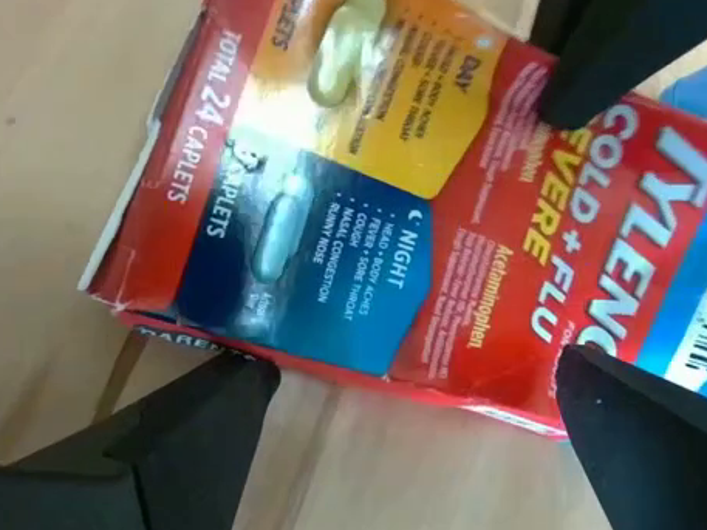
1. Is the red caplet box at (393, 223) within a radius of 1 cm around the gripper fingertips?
No.
